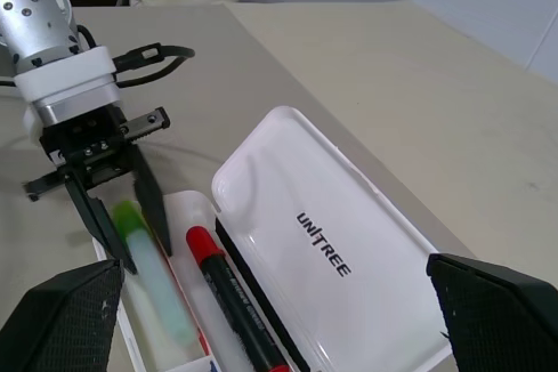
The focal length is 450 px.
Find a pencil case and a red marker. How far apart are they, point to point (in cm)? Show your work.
Pencil case: pixel (339, 263), depth ≈ 26.4 cm
Red marker: pixel (234, 304), depth ≈ 27.4 cm
Difference across the image ≈ 6.7 cm
Depth difference = 27.4 - 26.4 = 1.0 cm
Distance = √(difference across the image² + depth difference²) = √(6.7² + 1.0²) = 6.8 cm
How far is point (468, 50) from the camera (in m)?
0.638
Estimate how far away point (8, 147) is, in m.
0.378
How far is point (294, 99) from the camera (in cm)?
48.4
